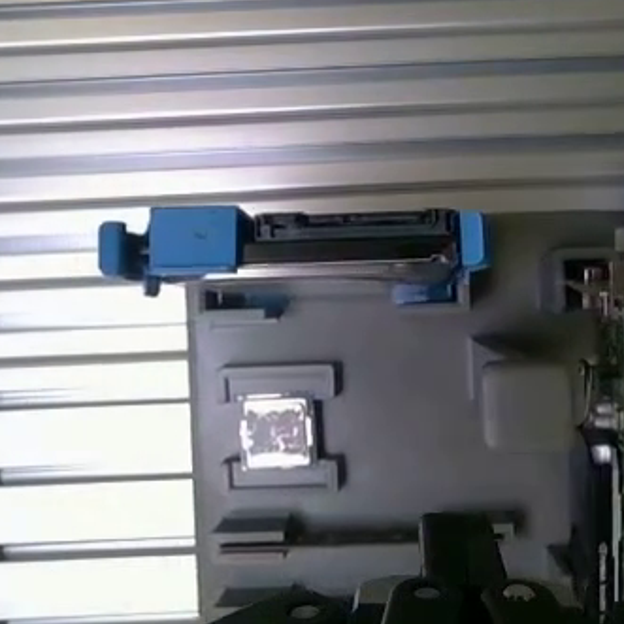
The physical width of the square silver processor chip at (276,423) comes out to 3.5 cm.
